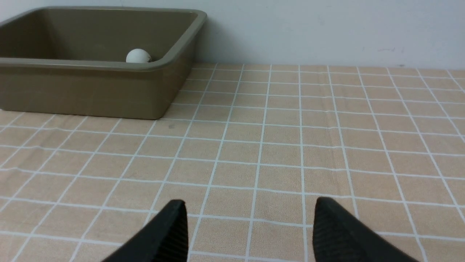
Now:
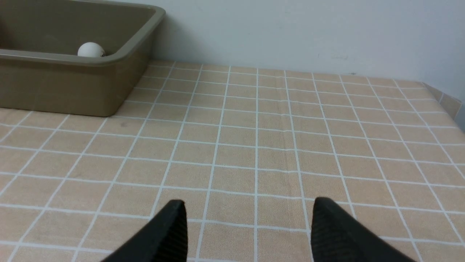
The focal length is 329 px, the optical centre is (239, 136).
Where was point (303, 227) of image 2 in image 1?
hidden
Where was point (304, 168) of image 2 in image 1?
[352, 166]
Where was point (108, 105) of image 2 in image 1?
[156, 108]
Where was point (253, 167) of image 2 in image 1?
[299, 165]
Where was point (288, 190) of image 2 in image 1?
[336, 188]
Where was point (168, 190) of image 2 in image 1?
[216, 189]
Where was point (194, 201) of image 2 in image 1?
[241, 200]
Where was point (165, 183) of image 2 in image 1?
[212, 182]
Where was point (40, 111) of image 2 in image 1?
[95, 116]
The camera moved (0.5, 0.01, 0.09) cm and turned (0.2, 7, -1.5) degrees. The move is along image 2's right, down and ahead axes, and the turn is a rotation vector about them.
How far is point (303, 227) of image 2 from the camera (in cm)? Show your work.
Match in image 1: hidden, so can't triangulate
Depth by eye ≈ 30.4 cm
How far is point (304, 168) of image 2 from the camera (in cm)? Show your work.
Match in image 1: (352, 166)
Lens distortion: small
Without the rotation = (352, 166) rotated by (-0.2, -7, 1.5) degrees = (308, 168)
Disparity in x = 308 - 304 = 4 px, too small to triangulate
Depth by eye ≈ 37.1 cm
